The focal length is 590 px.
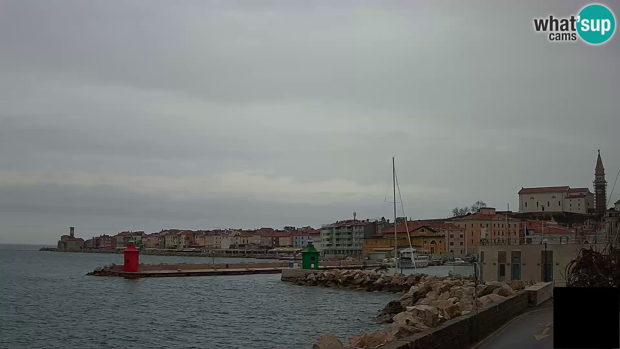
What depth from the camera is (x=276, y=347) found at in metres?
21.1

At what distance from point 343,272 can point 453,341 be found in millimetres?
41549

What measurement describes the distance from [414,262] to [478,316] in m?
55.5

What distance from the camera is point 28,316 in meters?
31.6

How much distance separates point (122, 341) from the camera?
75.8 ft

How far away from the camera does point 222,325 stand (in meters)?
27.5

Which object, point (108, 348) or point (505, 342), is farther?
point (108, 348)

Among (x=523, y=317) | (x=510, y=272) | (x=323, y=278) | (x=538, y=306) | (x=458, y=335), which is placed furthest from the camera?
(x=323, y=278)

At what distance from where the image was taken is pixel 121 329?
2644cm

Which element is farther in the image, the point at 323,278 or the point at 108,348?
the point at 323,278

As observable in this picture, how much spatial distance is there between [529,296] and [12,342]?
19.6 metres

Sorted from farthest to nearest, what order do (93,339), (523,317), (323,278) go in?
(323,278) > (93,339) > (523,317)

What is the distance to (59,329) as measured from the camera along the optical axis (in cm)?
2653

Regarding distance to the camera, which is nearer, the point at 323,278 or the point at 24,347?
the point at 24,347

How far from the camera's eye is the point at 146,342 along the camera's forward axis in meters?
22.8

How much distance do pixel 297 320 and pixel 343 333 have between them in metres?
5.28

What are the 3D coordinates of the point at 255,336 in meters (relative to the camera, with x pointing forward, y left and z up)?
(23.88, 2.20, -6.60)

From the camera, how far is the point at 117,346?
21922mm

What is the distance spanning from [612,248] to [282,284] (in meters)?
42.9

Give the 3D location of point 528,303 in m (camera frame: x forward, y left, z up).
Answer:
(19.77, -7.36, -4.34)

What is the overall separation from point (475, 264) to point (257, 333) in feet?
42.9

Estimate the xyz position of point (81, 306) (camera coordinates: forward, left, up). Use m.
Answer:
(35.56, 13.82, -8.01)

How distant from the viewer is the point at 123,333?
25016mm
